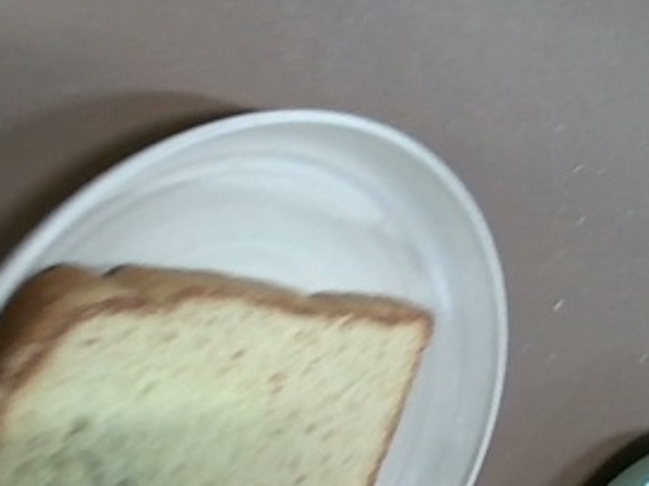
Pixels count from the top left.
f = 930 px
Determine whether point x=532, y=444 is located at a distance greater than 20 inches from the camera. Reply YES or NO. NO
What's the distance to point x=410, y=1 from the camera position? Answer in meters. About 0.288 meters from the camera.
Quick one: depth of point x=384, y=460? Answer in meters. Maybe 0.326 meters.
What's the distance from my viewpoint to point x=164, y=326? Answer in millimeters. Point x=164, y=326 sits about 239 millimeters away.
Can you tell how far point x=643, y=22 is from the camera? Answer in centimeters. About 36.6 centimeters from the camera.
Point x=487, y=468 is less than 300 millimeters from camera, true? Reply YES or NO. NO
